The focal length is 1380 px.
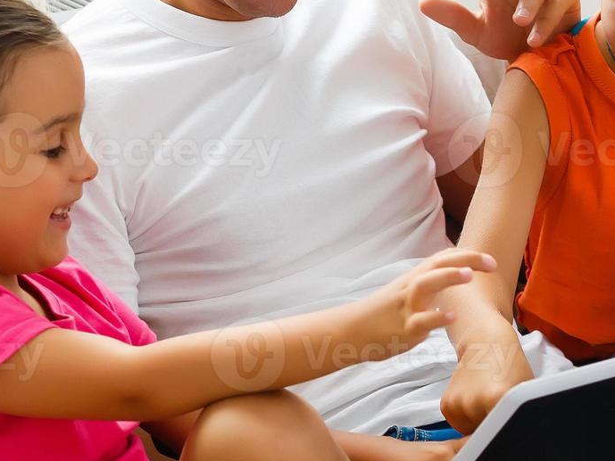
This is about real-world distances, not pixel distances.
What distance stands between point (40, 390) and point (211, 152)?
47 cm

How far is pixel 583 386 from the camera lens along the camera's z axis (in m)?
1.10

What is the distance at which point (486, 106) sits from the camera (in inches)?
67.2

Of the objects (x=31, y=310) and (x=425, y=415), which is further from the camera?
(x=425, y=415)

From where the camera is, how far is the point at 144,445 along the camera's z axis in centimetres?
135

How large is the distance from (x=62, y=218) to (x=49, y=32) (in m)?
0.16

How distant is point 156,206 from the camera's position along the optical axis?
4.86 ft

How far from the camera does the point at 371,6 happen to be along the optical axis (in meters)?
1.63

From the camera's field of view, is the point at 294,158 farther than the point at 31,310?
Yes

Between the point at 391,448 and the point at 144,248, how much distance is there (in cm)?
37

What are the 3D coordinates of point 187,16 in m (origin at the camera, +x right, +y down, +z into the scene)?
(-0.13, -0.24, 1.52)

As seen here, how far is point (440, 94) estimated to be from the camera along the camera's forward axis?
1.68m

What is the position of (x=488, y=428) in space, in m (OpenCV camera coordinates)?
(0.14, 0.15, 1.09)

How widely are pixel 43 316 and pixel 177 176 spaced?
352 millimetres

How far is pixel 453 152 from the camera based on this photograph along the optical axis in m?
1.70

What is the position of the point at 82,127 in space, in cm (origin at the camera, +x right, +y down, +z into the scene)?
(-24, -11, 145)

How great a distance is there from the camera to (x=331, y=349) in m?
1.12

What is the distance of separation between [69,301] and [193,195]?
8.8 inches

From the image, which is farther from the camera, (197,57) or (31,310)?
(197,57)

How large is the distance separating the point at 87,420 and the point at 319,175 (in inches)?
17.9

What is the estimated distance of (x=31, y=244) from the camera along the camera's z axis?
1.18 metres
